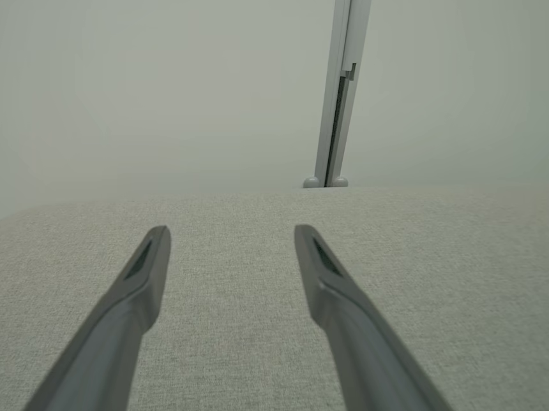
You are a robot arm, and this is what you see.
How far into the scene is the spot at pixel (x=48, y=52), counting from the camera (centimetres)?
=> 59
The spot at pixel (x=403, y=168) and the spot at pixel (x=255, y=392): which is further from the camera?
=> spot at pixel (x=403, y=168)
As seen in the photo, which lies farther from the camera: the spot at pixel (x=432, y=320) or the spot at pixel (x=32, y=385)?
=> spot at pixel (x=432, y=320)
So how far is the spot at pixel (x=413, y=69) from the spot at pixel (x=255, y=392) (centimetres)?
=> 74
